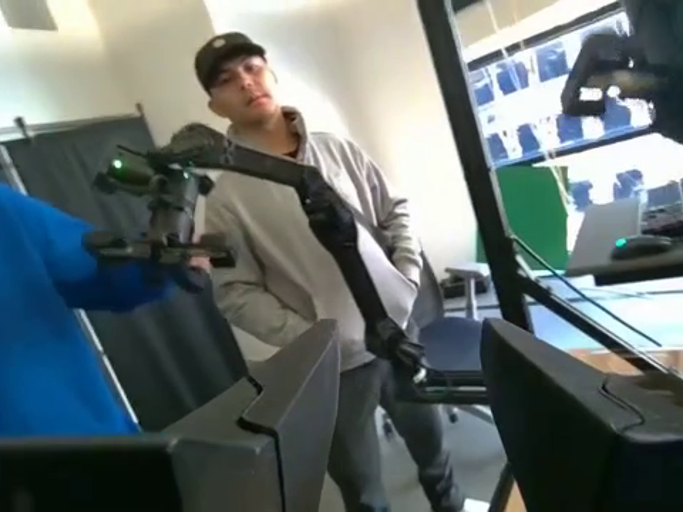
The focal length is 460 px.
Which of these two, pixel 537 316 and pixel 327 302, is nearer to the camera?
pixel 537 316

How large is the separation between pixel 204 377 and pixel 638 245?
1.96 m

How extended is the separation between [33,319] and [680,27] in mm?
749

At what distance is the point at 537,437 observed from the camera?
0.07m

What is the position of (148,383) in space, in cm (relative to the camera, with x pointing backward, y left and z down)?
(-216.0, 87.5, 58.2)

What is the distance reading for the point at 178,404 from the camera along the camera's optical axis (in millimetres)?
2236

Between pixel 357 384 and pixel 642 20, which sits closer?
pixel 642 20

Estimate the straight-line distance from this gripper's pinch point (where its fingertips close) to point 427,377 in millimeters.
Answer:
896

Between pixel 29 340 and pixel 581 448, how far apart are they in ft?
2.33

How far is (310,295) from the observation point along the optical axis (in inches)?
40.03

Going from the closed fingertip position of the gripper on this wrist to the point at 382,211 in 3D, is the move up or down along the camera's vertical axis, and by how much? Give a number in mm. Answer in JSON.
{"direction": "up", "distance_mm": 133}

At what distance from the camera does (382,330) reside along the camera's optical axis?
0.91 meters

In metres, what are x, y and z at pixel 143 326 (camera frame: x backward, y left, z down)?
(-2.140, 0.890, 0.319)

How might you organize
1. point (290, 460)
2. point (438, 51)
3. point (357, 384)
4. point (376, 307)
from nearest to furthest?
1. point (290, 460)
2. point (438, 51)
3. point (376, 307)
4. point (357, 384)

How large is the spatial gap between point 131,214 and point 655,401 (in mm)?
2214

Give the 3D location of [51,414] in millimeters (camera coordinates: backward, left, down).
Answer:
(-603, 364, 200)

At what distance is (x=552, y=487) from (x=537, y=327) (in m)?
0.72

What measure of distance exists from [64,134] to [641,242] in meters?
2.07

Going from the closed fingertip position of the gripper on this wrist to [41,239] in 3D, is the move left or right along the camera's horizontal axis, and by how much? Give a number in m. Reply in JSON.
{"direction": "left", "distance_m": 0.438}

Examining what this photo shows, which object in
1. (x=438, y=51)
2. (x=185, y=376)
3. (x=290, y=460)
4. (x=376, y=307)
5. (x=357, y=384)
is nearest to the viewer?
(x=290, y=460)

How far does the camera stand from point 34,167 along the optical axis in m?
1.86

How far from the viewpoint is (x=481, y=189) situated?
0.68 m

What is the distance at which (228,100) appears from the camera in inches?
40.01

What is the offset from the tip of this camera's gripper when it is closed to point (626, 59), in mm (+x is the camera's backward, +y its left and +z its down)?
(-163, -158, -141)

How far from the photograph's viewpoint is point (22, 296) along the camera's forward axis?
0.63 meters

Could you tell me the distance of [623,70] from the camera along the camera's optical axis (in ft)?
0.90
